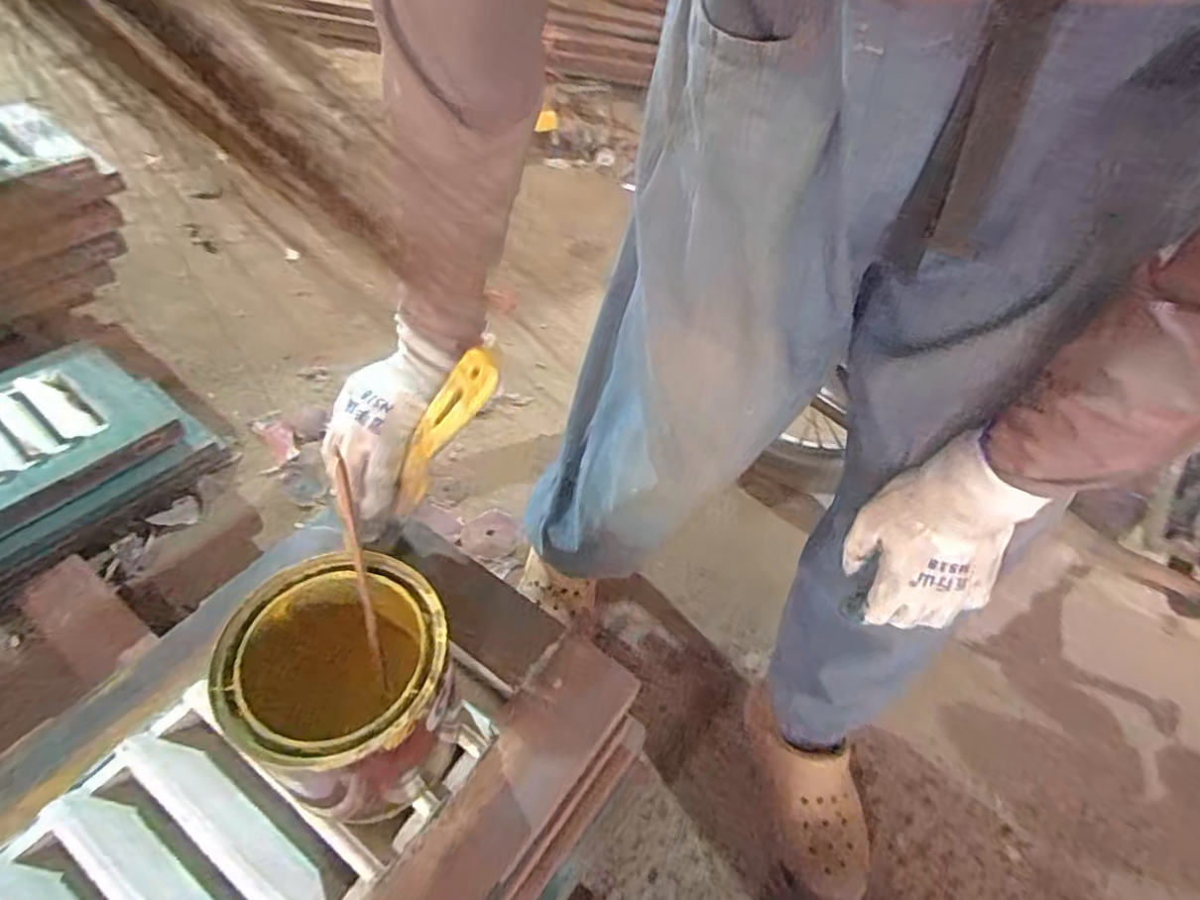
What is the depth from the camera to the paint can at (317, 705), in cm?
37.7
